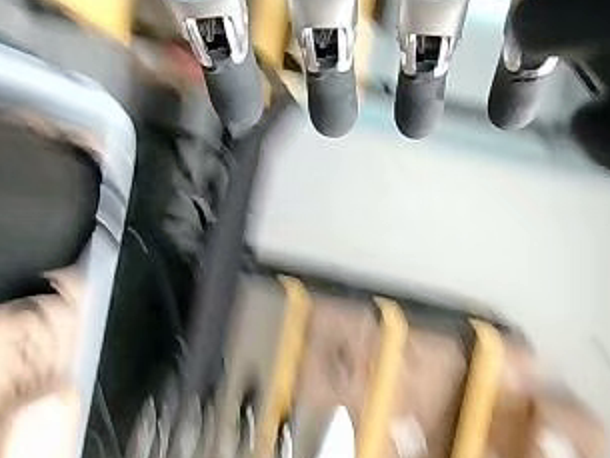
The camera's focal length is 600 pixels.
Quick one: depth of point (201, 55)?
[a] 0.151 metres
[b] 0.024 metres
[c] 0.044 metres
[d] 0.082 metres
[a]
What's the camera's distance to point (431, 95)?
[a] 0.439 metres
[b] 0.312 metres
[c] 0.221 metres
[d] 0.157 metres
[d]
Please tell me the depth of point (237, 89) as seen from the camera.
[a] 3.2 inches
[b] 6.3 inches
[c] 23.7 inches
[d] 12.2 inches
[b]
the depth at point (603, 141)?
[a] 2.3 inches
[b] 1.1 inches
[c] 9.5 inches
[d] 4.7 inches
[a]
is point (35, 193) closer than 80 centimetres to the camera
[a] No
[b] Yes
[b]
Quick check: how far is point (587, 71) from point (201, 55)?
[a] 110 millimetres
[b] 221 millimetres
[a]
